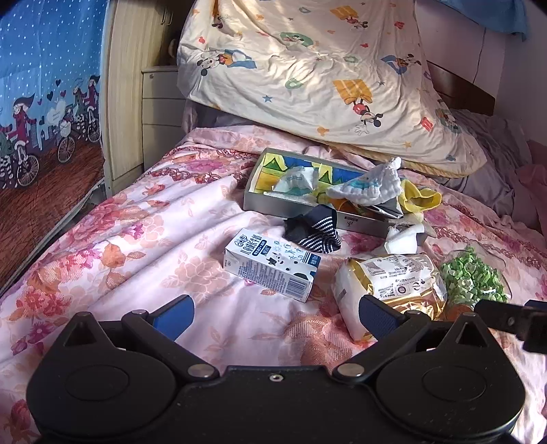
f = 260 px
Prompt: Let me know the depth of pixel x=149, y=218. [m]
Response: 0.336 meters

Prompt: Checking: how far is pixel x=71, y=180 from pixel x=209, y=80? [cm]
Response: 60.5 centimeters

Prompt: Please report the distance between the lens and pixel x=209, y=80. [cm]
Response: 63.1 centimeters

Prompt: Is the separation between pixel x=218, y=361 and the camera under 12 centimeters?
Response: no

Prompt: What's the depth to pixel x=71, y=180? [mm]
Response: 695 millimeters

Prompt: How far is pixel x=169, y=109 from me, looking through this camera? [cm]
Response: 100.3 centimeters

